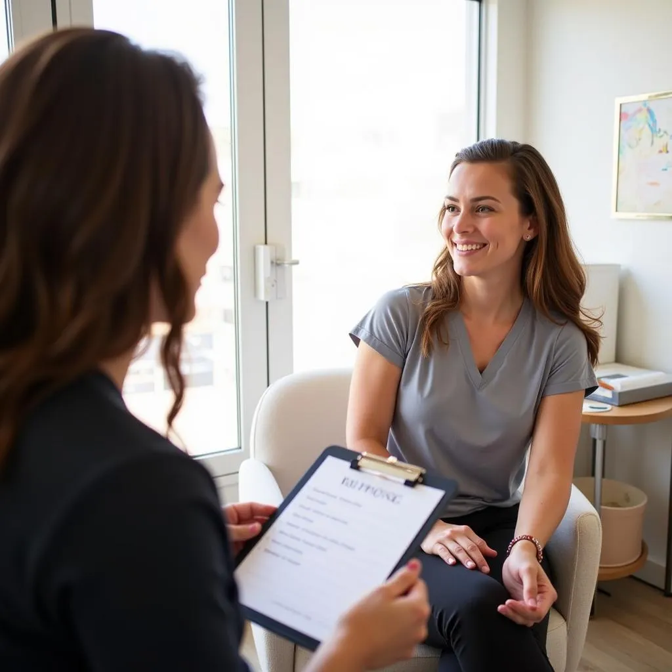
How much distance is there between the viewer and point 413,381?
5.37ft

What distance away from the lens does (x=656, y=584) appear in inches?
100

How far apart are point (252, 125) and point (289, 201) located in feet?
0.91

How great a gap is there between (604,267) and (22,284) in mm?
2209

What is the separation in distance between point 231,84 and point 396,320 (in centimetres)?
112

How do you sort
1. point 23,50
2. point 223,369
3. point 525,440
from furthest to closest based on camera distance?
point 223,369 → point 525,440 → point 23,50

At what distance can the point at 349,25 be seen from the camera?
2.58 m

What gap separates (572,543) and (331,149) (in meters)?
1.64

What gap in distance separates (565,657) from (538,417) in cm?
51

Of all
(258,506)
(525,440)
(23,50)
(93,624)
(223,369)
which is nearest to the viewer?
(93,624)

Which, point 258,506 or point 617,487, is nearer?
point 258,506

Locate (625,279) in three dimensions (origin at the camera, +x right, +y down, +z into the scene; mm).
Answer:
(1036, -201, 2561)

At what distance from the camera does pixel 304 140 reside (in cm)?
251

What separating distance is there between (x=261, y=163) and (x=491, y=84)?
110 cm

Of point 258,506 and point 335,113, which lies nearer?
point 258,506

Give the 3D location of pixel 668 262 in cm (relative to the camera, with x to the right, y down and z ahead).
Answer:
(112, -25, 242)

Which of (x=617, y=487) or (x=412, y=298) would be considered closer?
(x=412, y=298)

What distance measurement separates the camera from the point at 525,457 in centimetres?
179

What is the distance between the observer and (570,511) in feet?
5.07

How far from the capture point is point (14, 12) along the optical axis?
1938mm

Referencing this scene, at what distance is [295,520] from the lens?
1.00 m

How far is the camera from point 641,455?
258 cm

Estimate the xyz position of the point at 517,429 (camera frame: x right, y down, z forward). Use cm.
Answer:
(41, 21, 162)
